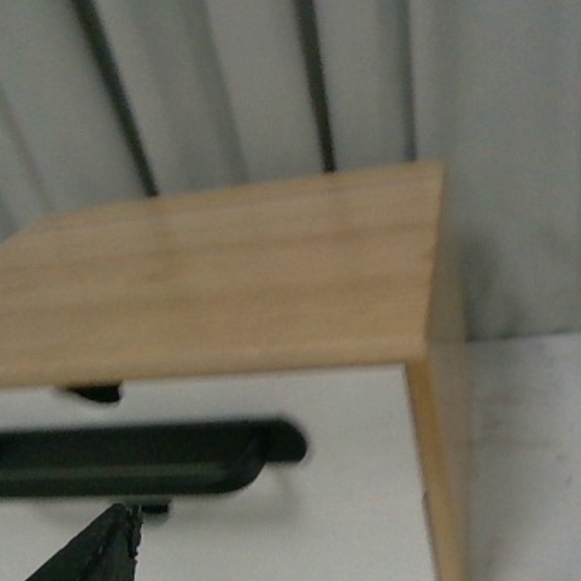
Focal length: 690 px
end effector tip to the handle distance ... 25 cm
